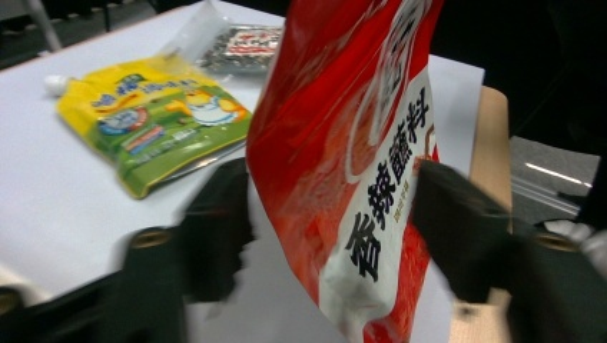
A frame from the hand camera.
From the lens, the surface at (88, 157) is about 26 centimeters away.
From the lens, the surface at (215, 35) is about 43 centimeters away.
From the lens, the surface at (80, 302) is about 7 centimeters away.
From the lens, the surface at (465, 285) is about 7 centimeters away.
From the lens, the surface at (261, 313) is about 19 centimeters away.
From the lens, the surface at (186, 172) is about 26 centimeters away.
